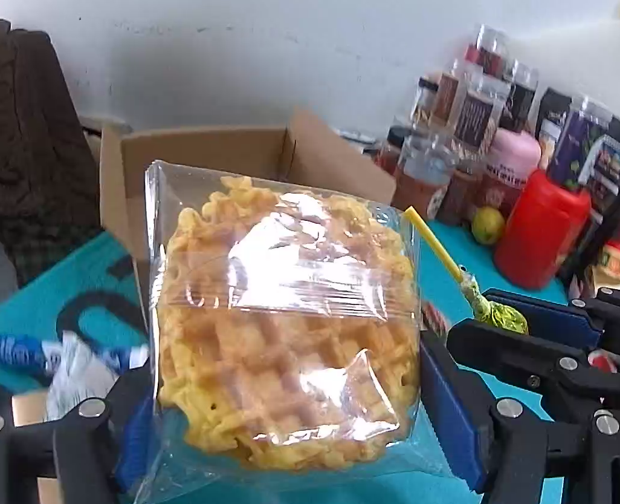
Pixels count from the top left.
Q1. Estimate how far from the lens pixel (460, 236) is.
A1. 54.1 cm

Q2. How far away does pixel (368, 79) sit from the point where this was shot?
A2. 62.5 cm

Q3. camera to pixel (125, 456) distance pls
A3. 6.3 cm

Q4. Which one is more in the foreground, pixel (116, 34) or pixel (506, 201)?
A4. pixel (506, 201)

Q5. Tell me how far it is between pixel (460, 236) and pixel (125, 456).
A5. 55.3 cm

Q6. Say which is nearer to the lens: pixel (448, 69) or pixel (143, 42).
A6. pixel (448, 69)

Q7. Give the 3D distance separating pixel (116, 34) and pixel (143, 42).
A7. 9.7 cm

